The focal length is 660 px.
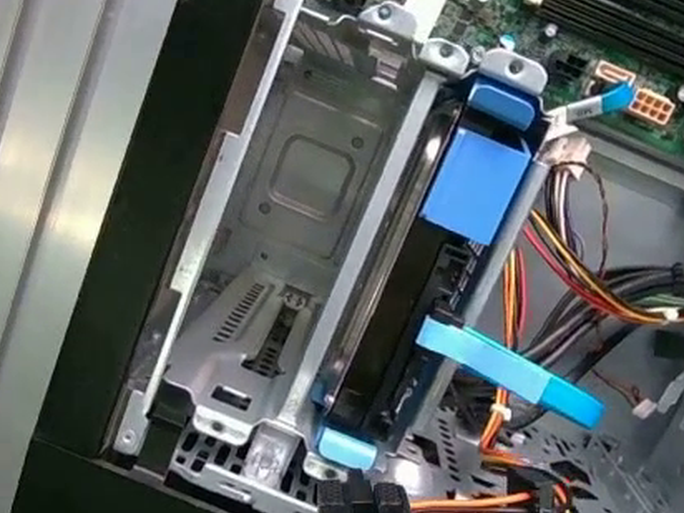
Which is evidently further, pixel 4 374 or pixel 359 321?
pixel 4 374

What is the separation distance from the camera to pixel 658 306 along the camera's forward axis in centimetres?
31.2

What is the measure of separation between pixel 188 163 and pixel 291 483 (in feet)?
0.324

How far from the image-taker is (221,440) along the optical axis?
0.192 meters

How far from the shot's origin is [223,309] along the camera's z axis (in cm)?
26.9

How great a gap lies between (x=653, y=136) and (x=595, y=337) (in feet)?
0.339

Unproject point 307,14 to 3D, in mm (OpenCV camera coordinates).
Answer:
(-9, -62, 168)

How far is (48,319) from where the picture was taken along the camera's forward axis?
35.8 cm

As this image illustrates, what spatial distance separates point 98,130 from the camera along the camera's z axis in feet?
1.101

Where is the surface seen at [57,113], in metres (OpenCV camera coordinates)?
(-0.147, -0.074, 0.335)

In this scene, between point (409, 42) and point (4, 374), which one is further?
point (4, 374)

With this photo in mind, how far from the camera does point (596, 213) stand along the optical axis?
32.3cm

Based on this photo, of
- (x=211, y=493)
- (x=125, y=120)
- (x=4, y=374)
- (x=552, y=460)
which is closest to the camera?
(x=211, y=493)

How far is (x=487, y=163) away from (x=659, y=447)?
0.239 meters

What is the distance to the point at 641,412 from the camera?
334 mm

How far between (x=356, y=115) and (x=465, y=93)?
151 millimetres

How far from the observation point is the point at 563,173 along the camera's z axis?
0.997ft
